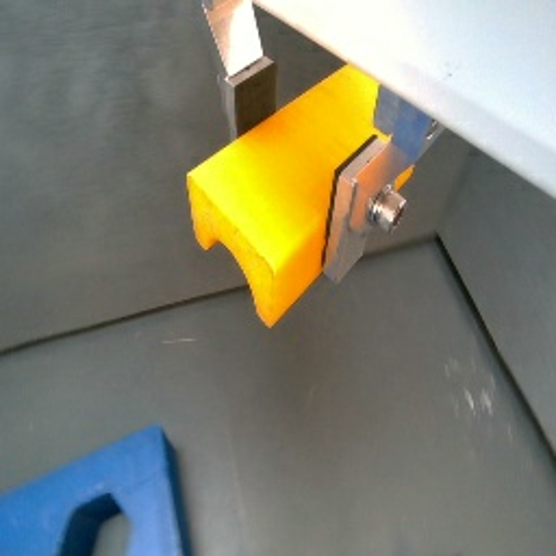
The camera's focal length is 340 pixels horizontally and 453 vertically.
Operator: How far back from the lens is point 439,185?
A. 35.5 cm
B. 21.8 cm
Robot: A
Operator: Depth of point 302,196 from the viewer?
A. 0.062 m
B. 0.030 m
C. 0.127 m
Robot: C
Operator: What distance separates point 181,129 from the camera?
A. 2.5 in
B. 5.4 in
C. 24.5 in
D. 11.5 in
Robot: D
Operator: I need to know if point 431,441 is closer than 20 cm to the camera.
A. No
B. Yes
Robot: A
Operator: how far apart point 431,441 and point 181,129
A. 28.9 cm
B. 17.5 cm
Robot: A
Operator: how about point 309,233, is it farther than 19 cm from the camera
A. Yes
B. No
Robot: B
